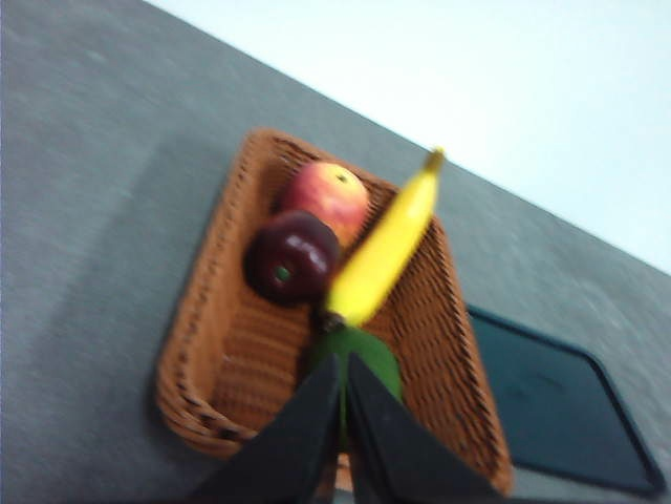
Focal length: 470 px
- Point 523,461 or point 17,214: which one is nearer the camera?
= point 17,214
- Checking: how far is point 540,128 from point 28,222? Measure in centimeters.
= 70.6
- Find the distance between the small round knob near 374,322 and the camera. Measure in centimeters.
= Not in this picture
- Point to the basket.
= 204,358
